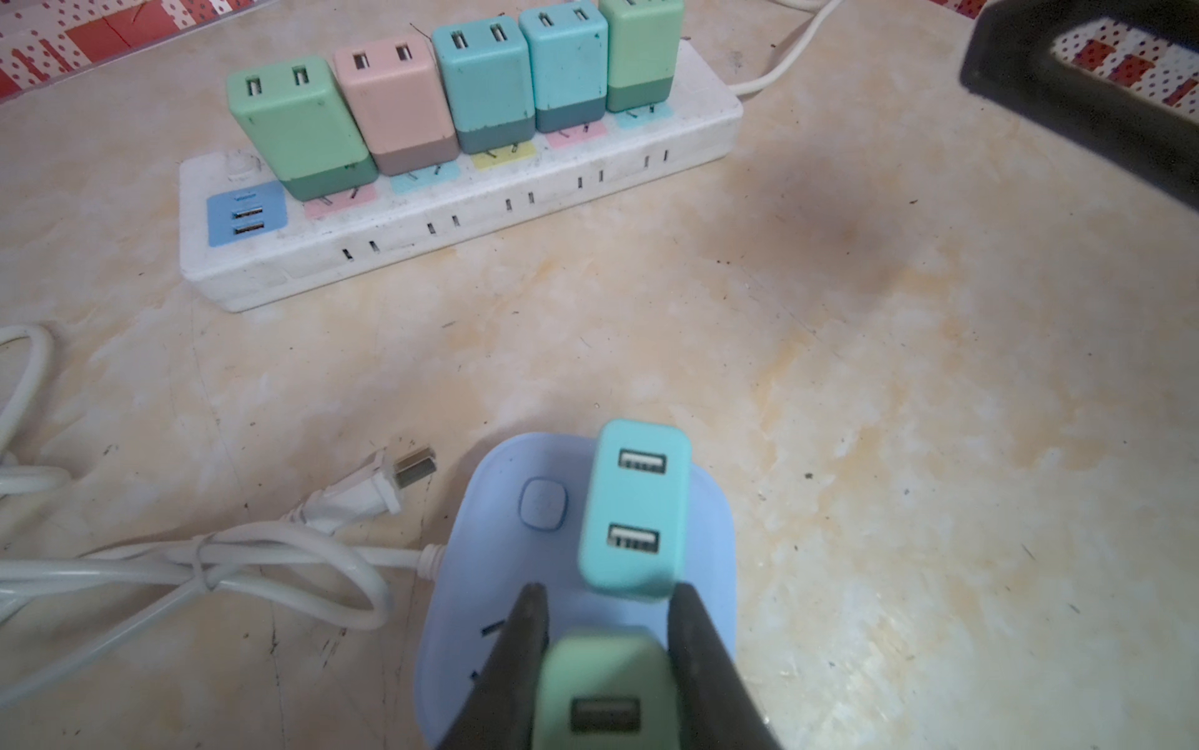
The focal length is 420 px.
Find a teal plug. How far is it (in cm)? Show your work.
Pixel: (632, 507)
Edge pixels: (586, 503), (686, 517)
Size in pixels = √((686 − 586)² + (517 − 503)²) = 101 px
Real size ≈ 2.5 cm
Depth = focal length × real size ÷ size in pixels = 420 × 2.5 ÷ 101 = 10.4 cm
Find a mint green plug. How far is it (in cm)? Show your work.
Pixel: (603, 688)
Edge pixels: (537, 690), (676, 690)
Size in pixels = 676 − 537 = 139 px
Real size ≈ 2.2 cm
Depth = focal length × real size ÷ size in pixels = 420 × 2.2 ÷ 139 = 6.6 cm
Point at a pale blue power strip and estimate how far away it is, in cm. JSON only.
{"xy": [494, 558], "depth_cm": 14.1}
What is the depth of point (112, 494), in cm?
17.4
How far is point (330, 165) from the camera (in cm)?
19.6
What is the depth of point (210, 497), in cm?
17.5
